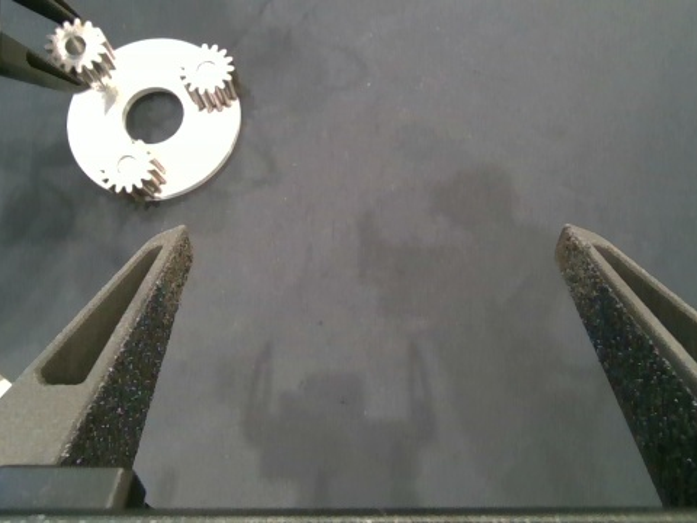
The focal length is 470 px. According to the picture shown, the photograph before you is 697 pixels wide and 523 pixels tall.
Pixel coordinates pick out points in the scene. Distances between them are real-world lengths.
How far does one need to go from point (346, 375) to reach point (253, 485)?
0.099m

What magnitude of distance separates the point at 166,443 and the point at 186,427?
0.018 metres

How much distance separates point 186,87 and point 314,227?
0.477 feet

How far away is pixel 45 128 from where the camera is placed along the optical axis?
14.61 inches

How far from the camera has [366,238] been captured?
35.9cm

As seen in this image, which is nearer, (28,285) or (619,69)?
(28,285)

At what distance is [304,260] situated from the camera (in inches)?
13.97

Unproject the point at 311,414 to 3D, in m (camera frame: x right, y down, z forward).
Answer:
(-0.027, 0.109, 0.333)

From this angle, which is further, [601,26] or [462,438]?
[601,26]

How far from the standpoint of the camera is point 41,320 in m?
0.341

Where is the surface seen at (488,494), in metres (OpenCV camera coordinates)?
(0.096, 0.160, 0.326)

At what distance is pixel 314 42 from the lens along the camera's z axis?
1.286 ft

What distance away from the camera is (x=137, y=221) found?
0.357 metres

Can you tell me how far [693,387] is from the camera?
0.078 m

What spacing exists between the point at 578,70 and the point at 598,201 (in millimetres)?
112

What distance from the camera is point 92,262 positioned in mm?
350

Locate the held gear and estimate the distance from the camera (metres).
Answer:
(79, 47), 0.314 metres

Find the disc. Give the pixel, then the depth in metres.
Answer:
(201, 146), 0.361 metres

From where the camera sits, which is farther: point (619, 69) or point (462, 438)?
point (619, 69)
